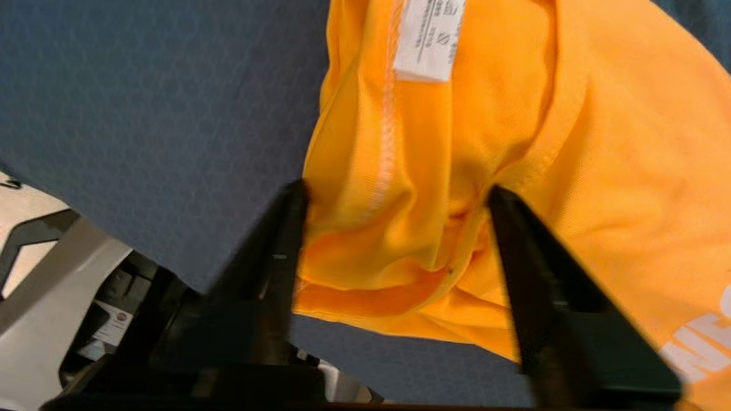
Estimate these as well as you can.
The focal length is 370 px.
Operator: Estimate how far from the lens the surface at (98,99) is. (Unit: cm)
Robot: That's 16.1 cm.
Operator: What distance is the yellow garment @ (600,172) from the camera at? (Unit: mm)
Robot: I'd say 129 mm.
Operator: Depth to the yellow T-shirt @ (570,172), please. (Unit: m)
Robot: I'd estimate 0.127 m.
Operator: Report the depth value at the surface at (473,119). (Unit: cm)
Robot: About 11.7 cm.
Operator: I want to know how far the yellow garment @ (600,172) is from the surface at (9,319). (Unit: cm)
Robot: Roughly 73.2 cm.
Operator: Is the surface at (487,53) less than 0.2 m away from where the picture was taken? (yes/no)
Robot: Yes.
